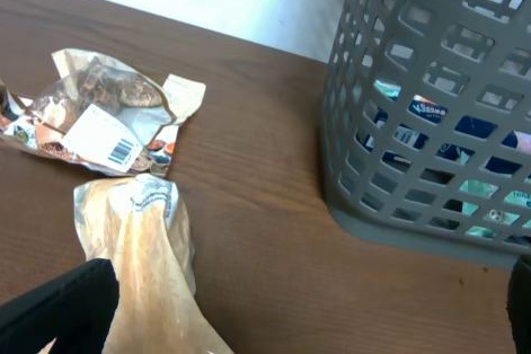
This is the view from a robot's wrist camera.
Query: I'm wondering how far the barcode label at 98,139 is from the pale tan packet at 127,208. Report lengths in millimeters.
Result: About 81mm
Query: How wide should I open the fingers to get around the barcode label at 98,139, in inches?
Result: About 1.9in
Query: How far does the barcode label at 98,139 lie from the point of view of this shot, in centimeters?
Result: About 27.1cm
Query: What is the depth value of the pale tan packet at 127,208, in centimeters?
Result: About 22.0cm
